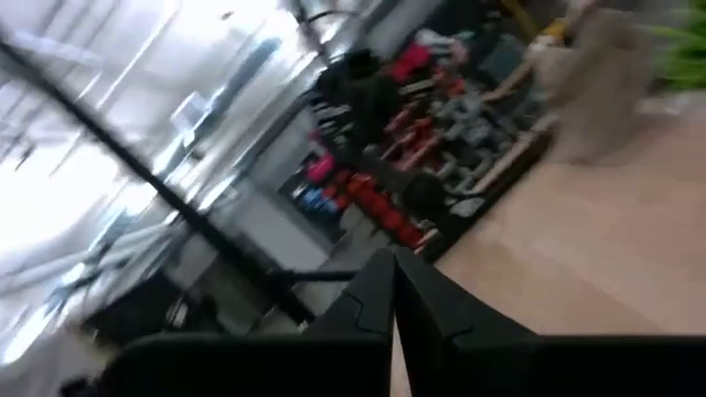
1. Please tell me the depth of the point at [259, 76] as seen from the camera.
Roughly 420.3 cm.
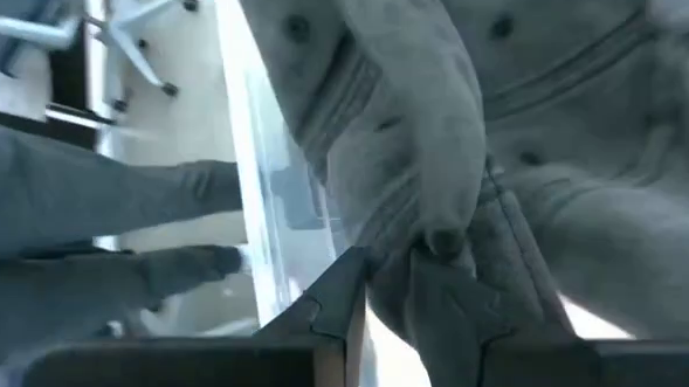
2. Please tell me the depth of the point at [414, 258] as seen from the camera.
Roughly 9.4 cm.
